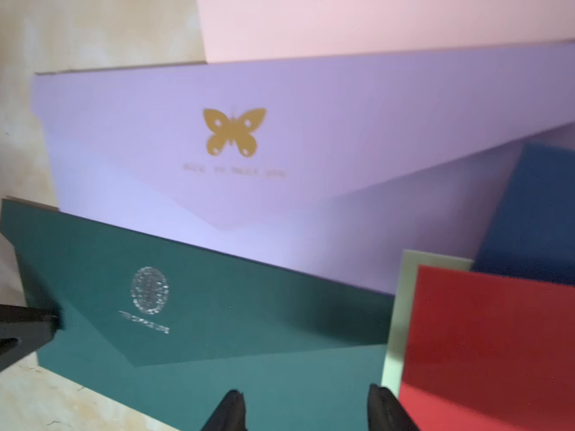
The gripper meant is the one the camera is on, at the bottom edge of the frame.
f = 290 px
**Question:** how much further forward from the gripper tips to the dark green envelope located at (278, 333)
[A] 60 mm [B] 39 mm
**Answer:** B

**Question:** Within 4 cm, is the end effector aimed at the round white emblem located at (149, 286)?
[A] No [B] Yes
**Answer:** A

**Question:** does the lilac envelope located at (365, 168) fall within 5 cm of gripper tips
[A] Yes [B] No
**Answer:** B

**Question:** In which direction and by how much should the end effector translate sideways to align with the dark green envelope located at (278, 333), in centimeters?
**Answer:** Left by 1.4 cm.

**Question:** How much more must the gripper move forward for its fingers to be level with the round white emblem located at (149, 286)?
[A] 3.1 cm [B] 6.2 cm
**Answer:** B

